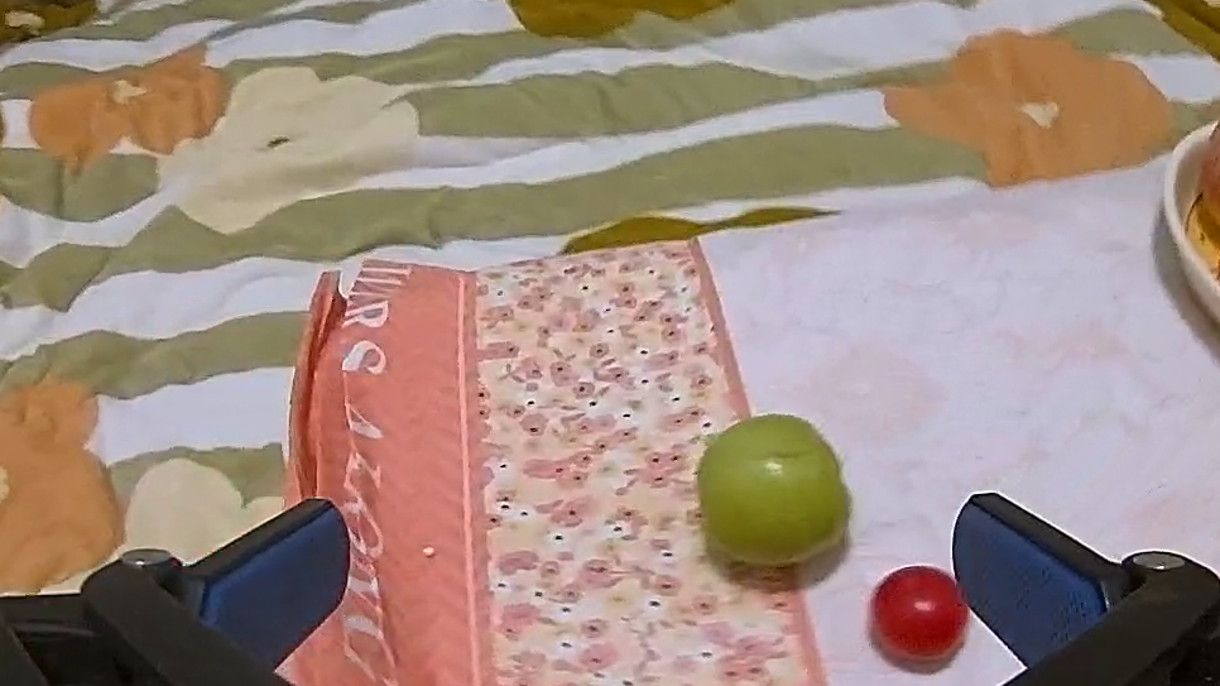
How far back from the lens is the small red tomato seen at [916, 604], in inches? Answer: ~11in.
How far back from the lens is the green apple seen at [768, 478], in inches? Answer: ~12in.
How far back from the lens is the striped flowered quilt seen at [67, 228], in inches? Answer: ~32in.
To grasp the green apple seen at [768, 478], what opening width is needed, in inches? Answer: ~2in.
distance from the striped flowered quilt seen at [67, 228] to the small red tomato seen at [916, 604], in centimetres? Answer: ~86cm.
